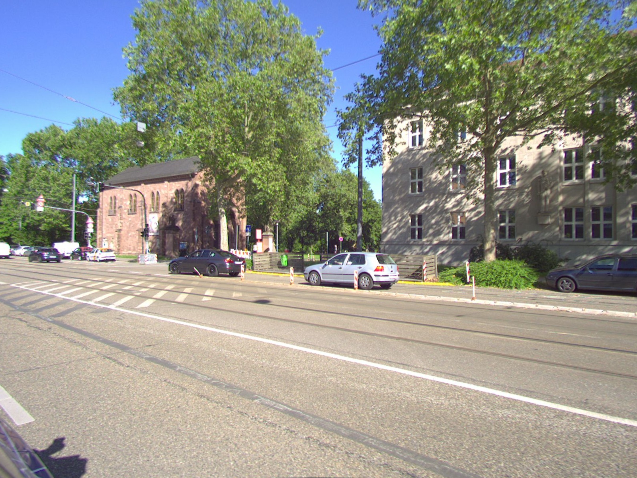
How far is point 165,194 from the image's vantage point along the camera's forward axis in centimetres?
4773

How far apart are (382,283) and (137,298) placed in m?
8.28

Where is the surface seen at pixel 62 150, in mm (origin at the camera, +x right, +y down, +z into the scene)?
(-41327, -13898, 64319)

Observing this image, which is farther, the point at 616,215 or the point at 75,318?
the point at 616,215

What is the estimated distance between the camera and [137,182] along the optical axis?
50872 millimetres

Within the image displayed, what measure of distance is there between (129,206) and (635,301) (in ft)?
173

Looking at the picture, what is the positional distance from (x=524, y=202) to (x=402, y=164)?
9341 millimetres

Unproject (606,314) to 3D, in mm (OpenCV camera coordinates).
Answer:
(7527, 1905, 10334)

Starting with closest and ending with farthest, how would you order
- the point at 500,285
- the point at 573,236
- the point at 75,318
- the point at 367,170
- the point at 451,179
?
the point at 75,318 → the point at 500,285 → the point at 367,170 → the point at 573,236 → the point at 451,179

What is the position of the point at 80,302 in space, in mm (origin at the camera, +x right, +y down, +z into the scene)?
(-6965, 1821, 11690)

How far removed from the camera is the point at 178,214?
153ft

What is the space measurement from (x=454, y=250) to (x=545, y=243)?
7.17m

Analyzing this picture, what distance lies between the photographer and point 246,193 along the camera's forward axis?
3654 cm

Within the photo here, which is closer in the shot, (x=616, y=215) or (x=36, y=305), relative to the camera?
(x=36, y=305)

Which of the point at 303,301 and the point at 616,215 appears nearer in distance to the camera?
the point at 303,301

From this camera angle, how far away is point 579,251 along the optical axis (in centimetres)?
2343

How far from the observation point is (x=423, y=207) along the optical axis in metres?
29.8

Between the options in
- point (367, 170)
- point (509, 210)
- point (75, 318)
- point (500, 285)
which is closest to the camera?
point (75, 318)

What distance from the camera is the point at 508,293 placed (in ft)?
53.4

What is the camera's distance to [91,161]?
60.7m

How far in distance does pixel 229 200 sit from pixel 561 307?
31697 millimetres

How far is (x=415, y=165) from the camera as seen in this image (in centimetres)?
3035

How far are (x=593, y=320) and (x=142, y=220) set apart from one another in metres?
50.0
